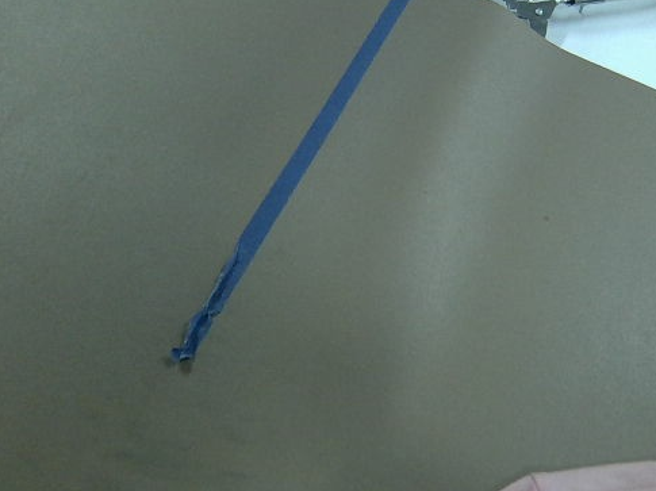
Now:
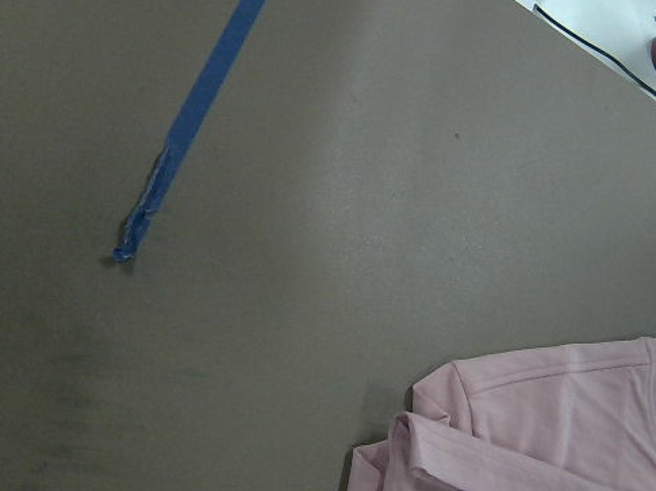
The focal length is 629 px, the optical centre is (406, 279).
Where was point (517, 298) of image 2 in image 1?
[625, 399]
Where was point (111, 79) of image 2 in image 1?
[192, 194]
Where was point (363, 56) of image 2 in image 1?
[442, 149]
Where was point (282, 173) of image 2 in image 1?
[347, 270]
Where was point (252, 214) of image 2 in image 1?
[313, 312]
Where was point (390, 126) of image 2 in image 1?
[469, 215]
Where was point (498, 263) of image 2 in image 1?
[599, 358]
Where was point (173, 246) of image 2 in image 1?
[232, 346]
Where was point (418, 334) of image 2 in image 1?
[494, 441]
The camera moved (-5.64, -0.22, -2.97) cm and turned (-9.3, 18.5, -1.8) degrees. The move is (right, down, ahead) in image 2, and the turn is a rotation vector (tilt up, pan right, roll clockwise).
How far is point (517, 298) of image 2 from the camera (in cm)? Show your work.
Same point in image 1: (625, 399)
Lens distortion: small
Corrected for the turn = (625, 399) rotated by (9.3, -18.5, 1.8) degrees = (409, 294)
Parallax in x = 409 − 517 = -108 px
Pixels from centre = 409 − 406 = 3 px
Depth = (focal length × move right − pixels from centre × move ahead) / parallax = (629 × (-5.64) − 3 × (-2.97)) / (-108) = (-3547.56 − (-8.91)) / (-108) = -3538.65 / (-108) = 32.8 cm
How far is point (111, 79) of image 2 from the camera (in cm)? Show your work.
Same point in image 1: (192, 194)
Lens distortion: small
Corrected for the turn = (192, 194) rotated by (9.3, -18.5, 1.8) degrees = (-84, 46)
Parallax in x = -84 − 111 = -195 px
Pixels from centre = -84 − 406 = -490 px
Depth = (focal length × move right − pixels from centre × move ahead) / parallax = (629 × (-5.64) − (-490) × (-2.97)) / (-195) = (-3547.56 − 1455.3) / (-195) = -5002.86 / (-195) = 25.7 cm
